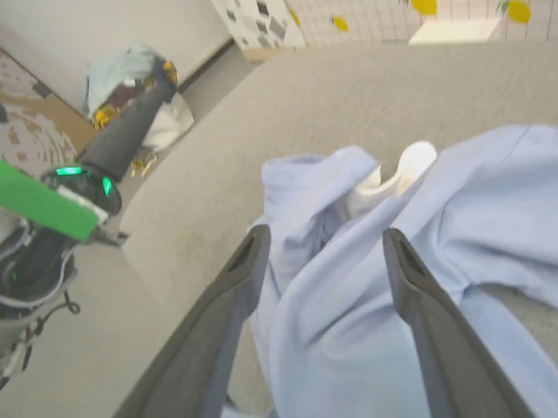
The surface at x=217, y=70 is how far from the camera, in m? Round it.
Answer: Roughly 1.90 m.
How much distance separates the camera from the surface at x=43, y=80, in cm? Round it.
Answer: The depth is 153 cm.
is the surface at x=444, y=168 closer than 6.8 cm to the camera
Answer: no
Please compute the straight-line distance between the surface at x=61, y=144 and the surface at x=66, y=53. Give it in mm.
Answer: Just about 504 mm.
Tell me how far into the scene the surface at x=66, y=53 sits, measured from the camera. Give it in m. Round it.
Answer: Roughly 1.54 m.
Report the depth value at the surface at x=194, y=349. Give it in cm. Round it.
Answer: The camera is 7 cm from the surface at x=194, y=349.
